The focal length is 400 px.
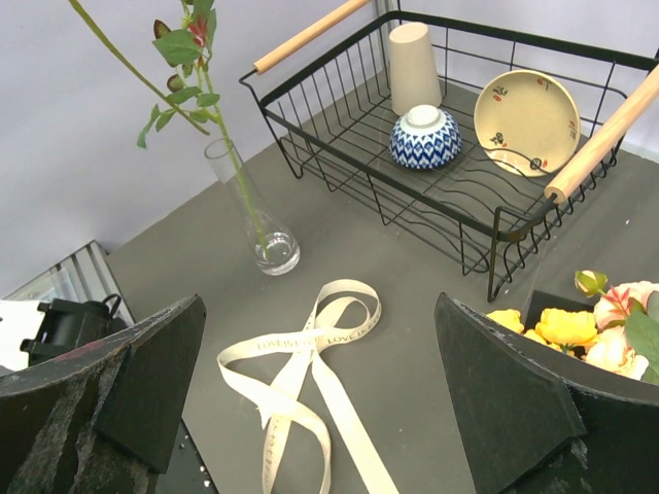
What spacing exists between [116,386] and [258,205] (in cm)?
45.8

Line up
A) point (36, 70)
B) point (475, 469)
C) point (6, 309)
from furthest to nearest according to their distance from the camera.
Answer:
point (36, 70)
point (6, 309)
point (475, 469)

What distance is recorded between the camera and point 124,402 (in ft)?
0.295

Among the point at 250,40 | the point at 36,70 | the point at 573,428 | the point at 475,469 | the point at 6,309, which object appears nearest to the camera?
the point at 573,428

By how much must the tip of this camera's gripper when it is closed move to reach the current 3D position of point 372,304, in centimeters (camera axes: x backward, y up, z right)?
(-37.5, -4.9, 5.9)

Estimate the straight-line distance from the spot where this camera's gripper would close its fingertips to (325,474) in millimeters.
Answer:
333

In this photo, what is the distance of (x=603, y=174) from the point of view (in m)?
0.558

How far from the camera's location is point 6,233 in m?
0.646

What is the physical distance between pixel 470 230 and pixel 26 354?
547mm

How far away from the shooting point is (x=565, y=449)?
0.070 meters

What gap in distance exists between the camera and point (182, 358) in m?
0.128

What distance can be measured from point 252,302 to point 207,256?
131mm

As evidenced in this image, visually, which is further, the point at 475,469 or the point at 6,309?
the point at 6,309

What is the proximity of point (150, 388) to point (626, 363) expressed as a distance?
16.82 inches

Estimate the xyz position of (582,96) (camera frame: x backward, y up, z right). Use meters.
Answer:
(-0.563, 0.218, 0.357)

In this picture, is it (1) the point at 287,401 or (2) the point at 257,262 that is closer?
(1) the point at 287,401

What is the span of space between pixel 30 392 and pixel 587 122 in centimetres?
69.5

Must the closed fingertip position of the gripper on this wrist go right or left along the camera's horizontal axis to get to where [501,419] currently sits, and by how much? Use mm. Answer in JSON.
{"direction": "right", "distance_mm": 45}

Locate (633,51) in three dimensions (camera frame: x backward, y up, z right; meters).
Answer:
(-0.531, 0.264, 0.405)

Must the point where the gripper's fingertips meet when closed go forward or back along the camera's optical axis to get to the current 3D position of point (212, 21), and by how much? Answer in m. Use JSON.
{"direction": "forward", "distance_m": 0.219}

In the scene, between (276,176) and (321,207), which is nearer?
(321,207)

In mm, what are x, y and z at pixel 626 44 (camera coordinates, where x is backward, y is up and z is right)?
(-533, 275, 397)

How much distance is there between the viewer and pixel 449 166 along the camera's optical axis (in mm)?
628

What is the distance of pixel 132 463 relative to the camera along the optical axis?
9.5 cm

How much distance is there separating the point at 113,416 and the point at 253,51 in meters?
0.761

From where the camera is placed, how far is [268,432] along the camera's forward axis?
17.97 inches

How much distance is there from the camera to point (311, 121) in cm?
80.3
